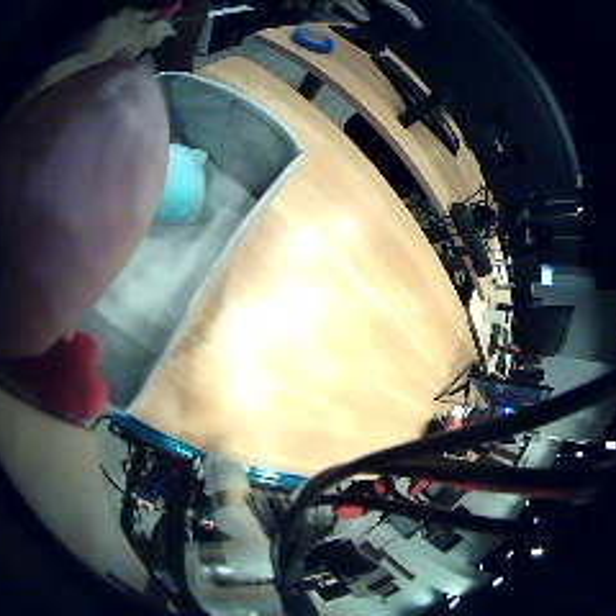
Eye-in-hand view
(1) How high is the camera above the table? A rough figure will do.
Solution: 329 millimeters
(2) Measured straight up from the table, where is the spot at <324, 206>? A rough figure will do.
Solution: 0 millimeters
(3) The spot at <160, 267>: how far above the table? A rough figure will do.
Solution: 15 millimeters
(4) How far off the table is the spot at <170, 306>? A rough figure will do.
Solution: 16 millimeters
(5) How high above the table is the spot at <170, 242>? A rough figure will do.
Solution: 16 millimeters
